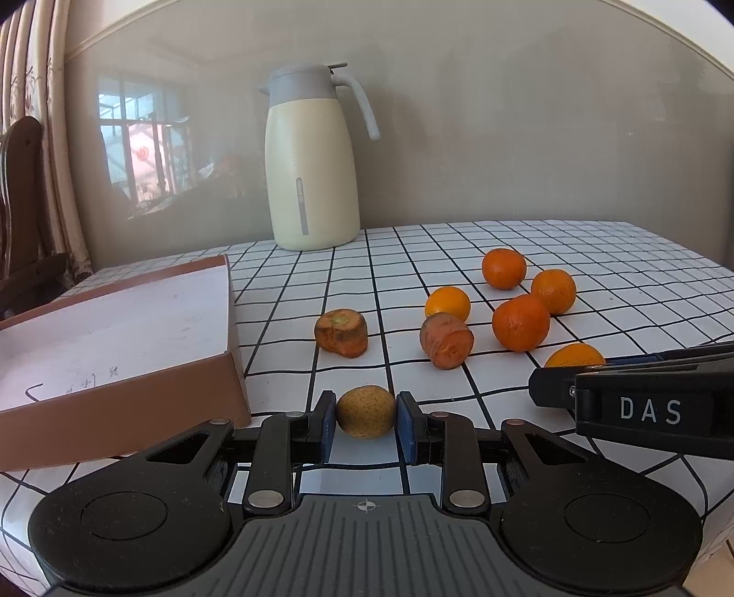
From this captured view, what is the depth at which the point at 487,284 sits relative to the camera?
0.318m

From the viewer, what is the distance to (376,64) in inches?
18.54

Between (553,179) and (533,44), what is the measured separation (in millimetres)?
281

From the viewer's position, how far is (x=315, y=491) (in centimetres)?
13.2

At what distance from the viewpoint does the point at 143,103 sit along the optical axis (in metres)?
0.466

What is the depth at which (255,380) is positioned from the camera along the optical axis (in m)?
0.209

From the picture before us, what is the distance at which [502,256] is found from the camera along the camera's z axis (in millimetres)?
290

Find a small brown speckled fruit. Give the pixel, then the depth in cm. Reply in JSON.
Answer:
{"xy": [366, 411], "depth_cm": 13.8}

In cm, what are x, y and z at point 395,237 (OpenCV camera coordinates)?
(4.2, -11.8, 49.9)

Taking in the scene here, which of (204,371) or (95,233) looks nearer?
(204,371)

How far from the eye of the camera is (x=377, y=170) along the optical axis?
1.817 feet

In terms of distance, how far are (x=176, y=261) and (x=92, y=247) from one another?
1.023ft

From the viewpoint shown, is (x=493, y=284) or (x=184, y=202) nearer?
(x=493, y=284)

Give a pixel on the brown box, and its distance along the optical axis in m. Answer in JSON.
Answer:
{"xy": [138, 322], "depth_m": 0.296}

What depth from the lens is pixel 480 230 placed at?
51.2cm

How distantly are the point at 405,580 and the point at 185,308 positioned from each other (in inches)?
13.26

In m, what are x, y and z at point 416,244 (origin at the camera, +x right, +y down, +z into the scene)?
(0.067, -0.098, 0.456)

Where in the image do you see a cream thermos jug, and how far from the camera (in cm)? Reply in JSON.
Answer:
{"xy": [312, 161], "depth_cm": 42.0}

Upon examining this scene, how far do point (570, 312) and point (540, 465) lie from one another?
9.02 inches

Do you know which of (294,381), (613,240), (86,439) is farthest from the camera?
(613,240)
